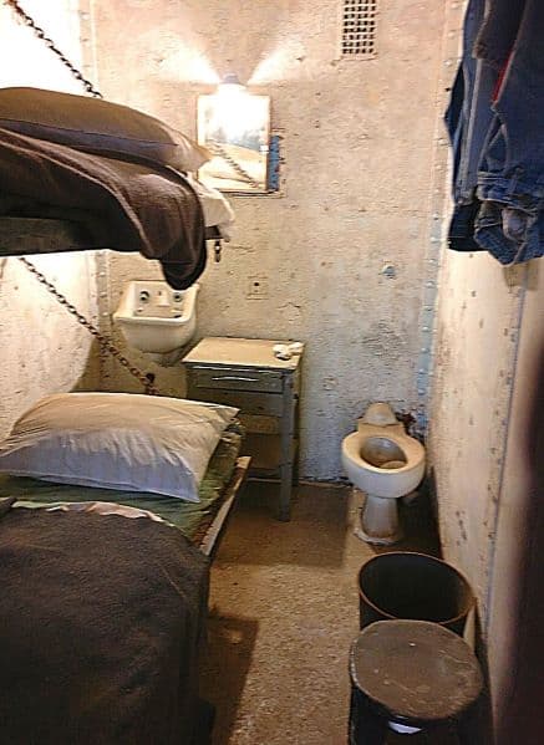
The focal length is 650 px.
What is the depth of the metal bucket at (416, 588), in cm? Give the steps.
Edges: (358, 593), (473, 593)
True size ≈ 34.2 cm
Size in pixels = 473 - 358 = 115 px
Distance = focal length × true size / size in pixels = 650 × 34.2 / 115 = 193.3 cm
